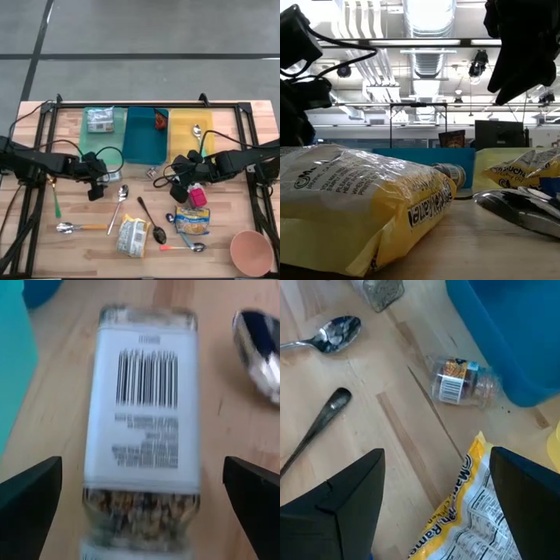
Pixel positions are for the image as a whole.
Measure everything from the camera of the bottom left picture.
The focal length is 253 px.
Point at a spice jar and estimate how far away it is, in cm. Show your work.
Pixel: (141, 413)
Edge pixels: (87, 431), (199, 436)
Apparent span = √((199 − 87)² + (436 − 431)²) = 112 px
Actual span ≈ 4.0 cm
Distance from the camera = focal length × actual span ÷ apparent span = 253 × 4.0 ÷ 112 = 9.0 cm
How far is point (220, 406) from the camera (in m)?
0.137
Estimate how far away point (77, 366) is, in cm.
14.1
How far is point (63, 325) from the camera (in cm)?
14.7
